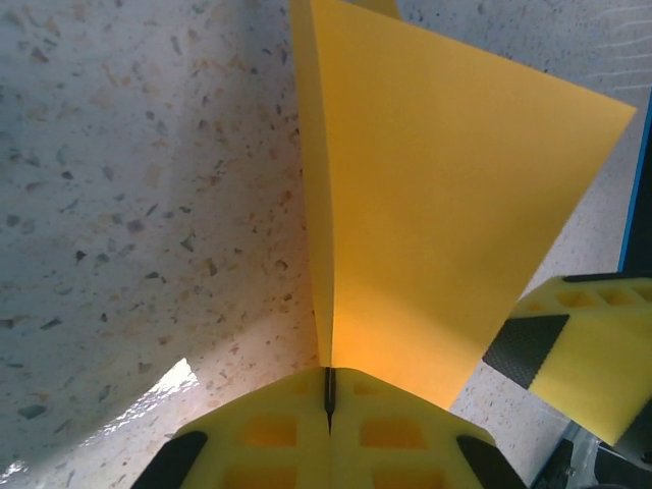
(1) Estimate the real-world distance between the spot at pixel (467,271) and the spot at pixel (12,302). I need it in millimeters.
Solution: About 100 mm.
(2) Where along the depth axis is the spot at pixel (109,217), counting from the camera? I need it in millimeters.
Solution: Looks like 80 mm.
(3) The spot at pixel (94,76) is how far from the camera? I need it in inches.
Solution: Maybe 2.9 in.
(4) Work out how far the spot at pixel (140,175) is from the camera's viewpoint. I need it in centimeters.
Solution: I'd estimate 8.3 cm.
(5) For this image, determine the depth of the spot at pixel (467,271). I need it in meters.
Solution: Estimated at 0.105 m.
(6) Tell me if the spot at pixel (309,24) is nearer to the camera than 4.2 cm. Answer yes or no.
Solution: no
